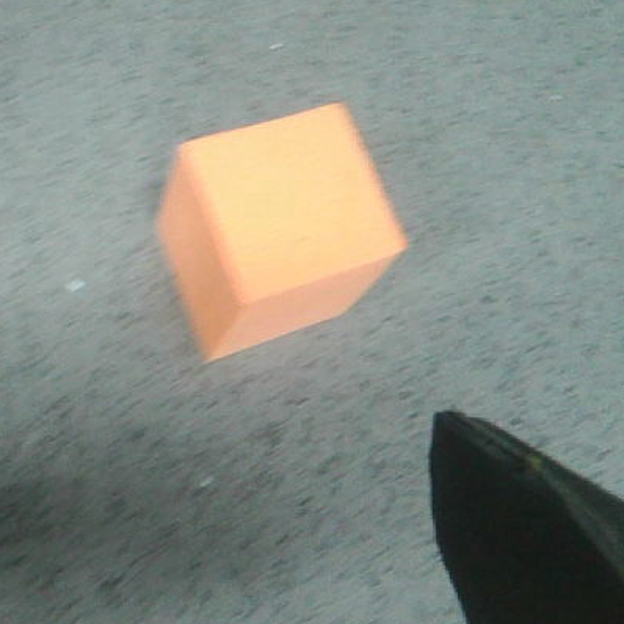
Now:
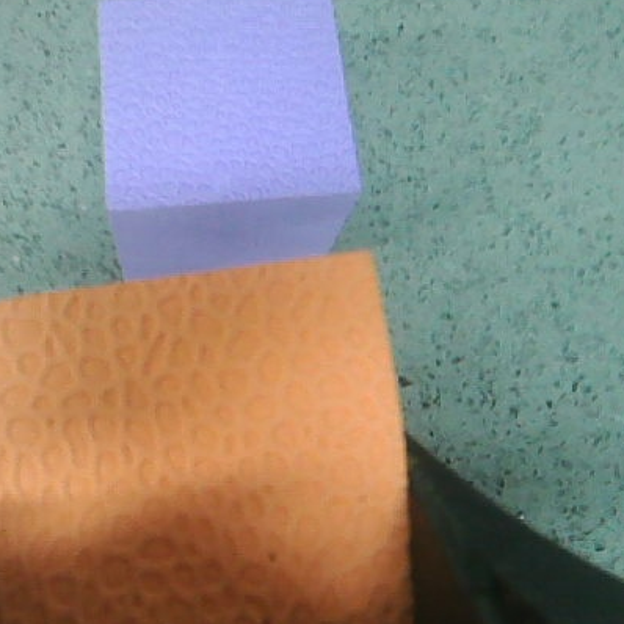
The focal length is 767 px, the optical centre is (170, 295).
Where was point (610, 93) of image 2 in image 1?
[64, 51]
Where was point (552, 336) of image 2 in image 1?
[19, 225]
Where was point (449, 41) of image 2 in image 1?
out of view
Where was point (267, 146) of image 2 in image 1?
out of view
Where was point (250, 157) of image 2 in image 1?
out of view
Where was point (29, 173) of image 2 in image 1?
out of view
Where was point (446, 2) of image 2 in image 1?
out of view
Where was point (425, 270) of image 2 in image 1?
out of view
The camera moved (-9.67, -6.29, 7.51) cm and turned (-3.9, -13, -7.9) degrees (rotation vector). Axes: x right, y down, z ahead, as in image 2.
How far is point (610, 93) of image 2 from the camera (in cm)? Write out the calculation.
Same point in image 1: (64, 51)
Lens distortion: small
With the camera's turn undone = (64, 51) rotated by (3.9, 13, 7.9) degrees = (277, -8)
Parallax in x = 277 − 610 = -333 px
Pixels from centre = 277 − 170 = 107 px
Depth = (focal length × move right − pixels from centre × move ahead) / parallax = (767 × (-9.67) − 107 × 7.51) / (-333) = (-7416.89 − 803.57) / (-333) = -8220.46 / (-333) = 24.7 cm
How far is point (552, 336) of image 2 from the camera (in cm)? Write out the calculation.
Same point in image 1: (19, 225)
Lens distortion: small
With the camera's turn undone = (19, 225) rotated by (3.9, 13, 7.9) degrees = (208, 165)
Parallax in x = 208 − 552 = -344 px
Pixels from centre = 208 − 170 = 38 px
Depth = (focal length × move right − pixels from centre × move ahead) / parallax = (767 × (-9.67) − 38 × 7.51) / (-344) = (-7416.89 − 285.38) / (-344) = -7702.27 / (-344) = 22.4 cm
